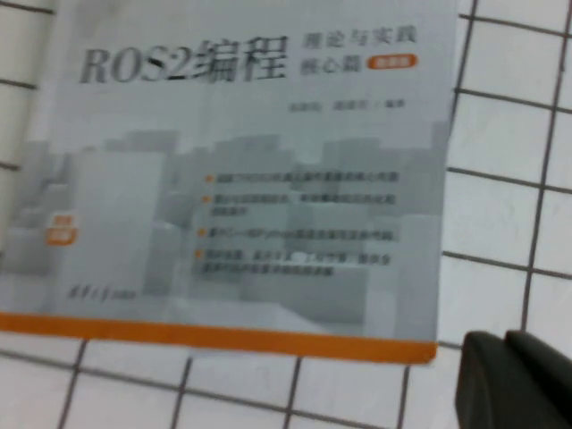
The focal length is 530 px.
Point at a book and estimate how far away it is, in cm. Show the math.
Location: (229, 188)
Edges: (23, 156), (443, 182)
Apparent size = √((443 - 23)² + (182 - 156)²) = 421 px
Physical size ≈ 19.1 cm
Depth = focal length · physical size / apparent size = 530 · 19.1 / 421 = 24.0 cm
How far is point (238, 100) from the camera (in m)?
0.251
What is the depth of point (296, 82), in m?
0.253
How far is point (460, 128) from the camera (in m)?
0.267
